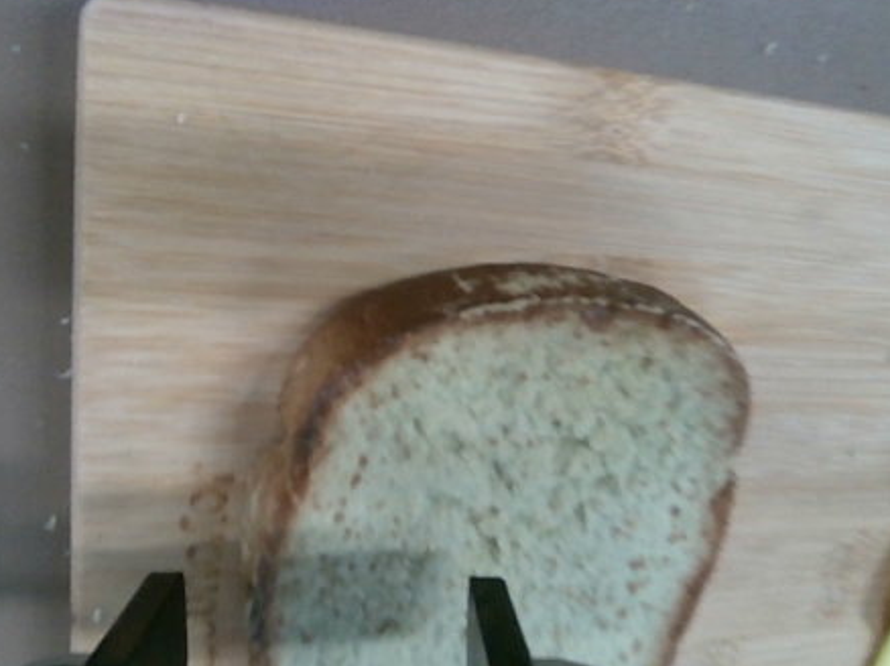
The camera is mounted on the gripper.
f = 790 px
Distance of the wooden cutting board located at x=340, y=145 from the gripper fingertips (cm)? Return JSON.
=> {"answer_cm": 9.6}
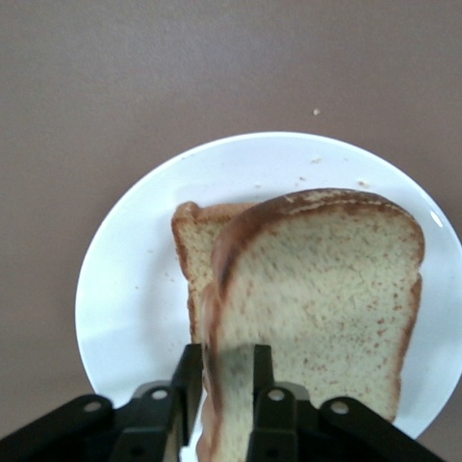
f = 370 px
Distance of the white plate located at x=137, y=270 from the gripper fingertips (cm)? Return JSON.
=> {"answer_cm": 7.6}
